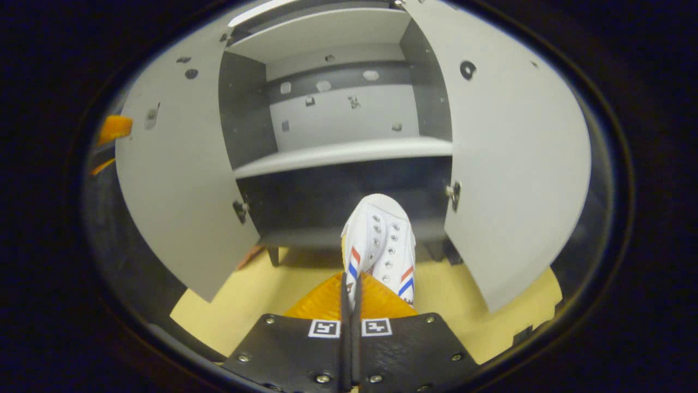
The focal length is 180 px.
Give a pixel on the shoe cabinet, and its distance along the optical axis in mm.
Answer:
[338, 109], 501 mm

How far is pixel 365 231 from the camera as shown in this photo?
0.508ft

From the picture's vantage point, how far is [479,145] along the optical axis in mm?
188

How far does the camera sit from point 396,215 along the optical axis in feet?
0.590

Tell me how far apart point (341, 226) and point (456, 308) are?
33.6 centimetres

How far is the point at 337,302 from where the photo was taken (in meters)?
0.093

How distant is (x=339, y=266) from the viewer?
43.0 centimetres

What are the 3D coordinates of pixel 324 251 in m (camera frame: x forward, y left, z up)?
(0.487, 0.075, -0.169)

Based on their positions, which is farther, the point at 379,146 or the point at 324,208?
the point at 324,208

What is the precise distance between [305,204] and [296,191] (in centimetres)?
9.2

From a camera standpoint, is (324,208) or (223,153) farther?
(324,208)

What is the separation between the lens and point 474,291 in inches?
10.69

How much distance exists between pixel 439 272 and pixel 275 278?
16.61 inches

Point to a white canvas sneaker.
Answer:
[381,245]

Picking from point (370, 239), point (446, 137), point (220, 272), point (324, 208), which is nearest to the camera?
point (370, 239)

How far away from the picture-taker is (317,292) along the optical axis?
0.104m

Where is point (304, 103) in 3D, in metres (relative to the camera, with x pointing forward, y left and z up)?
(0.499, 0.154, 0.371)

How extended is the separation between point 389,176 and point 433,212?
20.5 centimetres

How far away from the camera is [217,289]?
22.2cm
